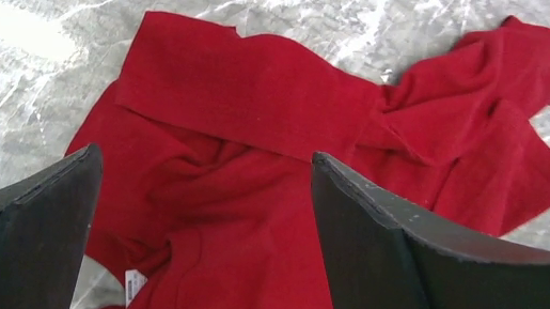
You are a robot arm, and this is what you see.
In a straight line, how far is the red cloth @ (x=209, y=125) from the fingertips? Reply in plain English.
Straight-line range from the fingertips to the red cloth @ (x=209, y=125): 14.4cm.

